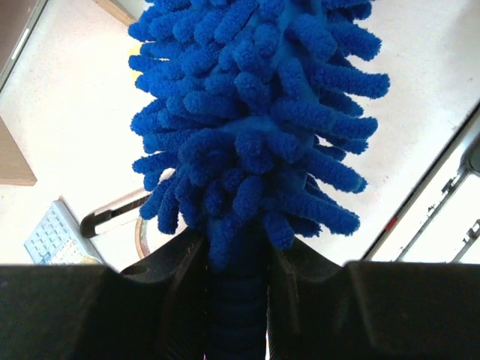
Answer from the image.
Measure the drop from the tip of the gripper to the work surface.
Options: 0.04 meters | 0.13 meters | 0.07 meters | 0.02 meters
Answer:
0.13 meters
